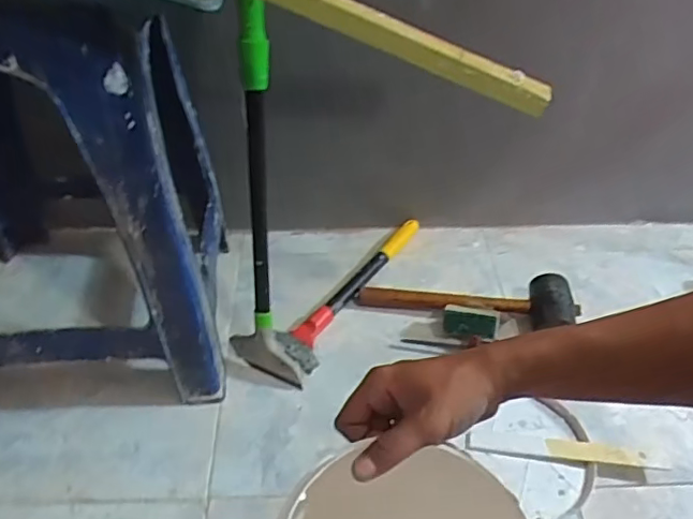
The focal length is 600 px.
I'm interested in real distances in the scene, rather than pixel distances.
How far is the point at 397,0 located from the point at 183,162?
368 millimetres

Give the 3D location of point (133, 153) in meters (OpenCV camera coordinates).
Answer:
(-0.193, -0.096, 0.542)

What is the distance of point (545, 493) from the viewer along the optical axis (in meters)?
0.64

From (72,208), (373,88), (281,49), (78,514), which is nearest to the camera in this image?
(78,514)

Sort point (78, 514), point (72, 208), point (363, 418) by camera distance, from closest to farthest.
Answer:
1. point (363, 418)
2. point (78, 514)
3. point (72, 208)

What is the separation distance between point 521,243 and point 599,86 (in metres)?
0.26

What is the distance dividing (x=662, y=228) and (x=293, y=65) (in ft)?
2.19

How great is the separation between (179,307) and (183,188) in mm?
262

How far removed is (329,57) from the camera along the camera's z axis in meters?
0.71

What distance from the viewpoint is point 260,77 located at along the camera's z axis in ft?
2.08

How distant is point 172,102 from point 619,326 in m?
0.56

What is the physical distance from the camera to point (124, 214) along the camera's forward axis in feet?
1.86

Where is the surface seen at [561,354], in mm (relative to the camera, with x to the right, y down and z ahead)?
(163, 72, 453)

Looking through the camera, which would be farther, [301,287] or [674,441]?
[301,287]

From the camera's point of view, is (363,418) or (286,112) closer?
(363,418)

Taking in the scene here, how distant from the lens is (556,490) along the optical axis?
2.126 ft

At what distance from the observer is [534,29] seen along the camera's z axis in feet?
2.27

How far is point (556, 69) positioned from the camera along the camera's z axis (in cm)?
77.3

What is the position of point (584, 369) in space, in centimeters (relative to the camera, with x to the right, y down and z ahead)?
(18.0, 8.3, 45.3)

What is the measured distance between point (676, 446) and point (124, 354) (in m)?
0.65

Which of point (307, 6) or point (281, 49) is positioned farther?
point (281, 49)

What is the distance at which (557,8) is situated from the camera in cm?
67.5

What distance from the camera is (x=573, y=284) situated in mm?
881
